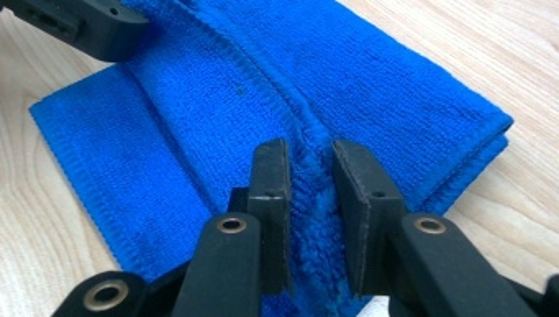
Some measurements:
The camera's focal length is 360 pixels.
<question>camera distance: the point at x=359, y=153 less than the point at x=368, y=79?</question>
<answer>Yes.</answer>
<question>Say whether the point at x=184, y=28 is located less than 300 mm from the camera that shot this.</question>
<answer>Yes.</answer>
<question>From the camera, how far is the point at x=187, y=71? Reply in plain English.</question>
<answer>128 mm from the camera.</answer>
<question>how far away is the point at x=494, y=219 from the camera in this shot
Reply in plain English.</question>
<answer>About 138 mm.</answer>
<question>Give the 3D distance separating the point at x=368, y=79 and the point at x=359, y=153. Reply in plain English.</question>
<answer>Roughly 63 mm.</answer>
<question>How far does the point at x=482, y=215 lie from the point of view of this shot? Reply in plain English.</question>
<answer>Its depth is about 139 mm.</answer>
